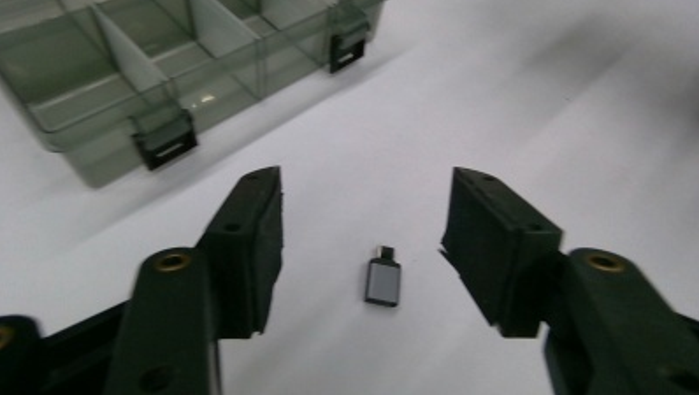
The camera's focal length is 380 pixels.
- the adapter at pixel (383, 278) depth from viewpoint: 0.167 meters
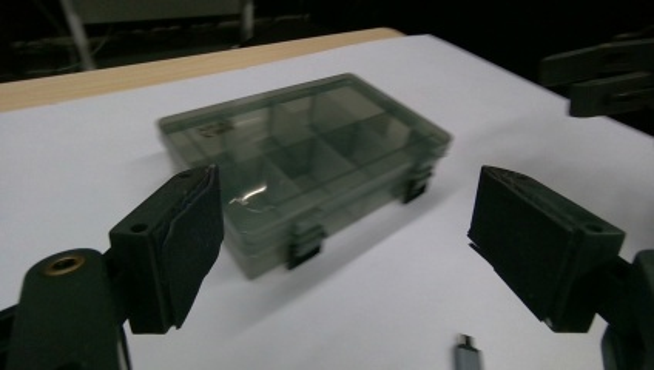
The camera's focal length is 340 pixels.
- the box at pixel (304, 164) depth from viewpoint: 0.281 meters
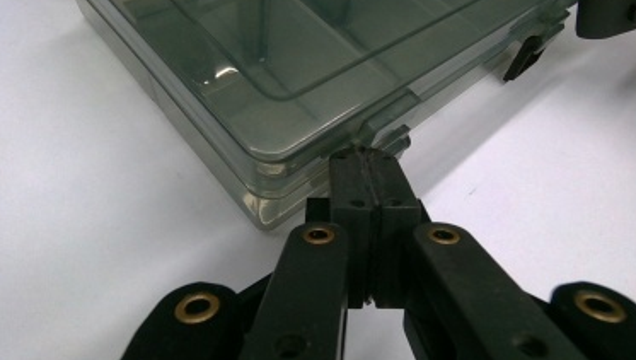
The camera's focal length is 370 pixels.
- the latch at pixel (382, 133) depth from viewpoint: 0.099 meters
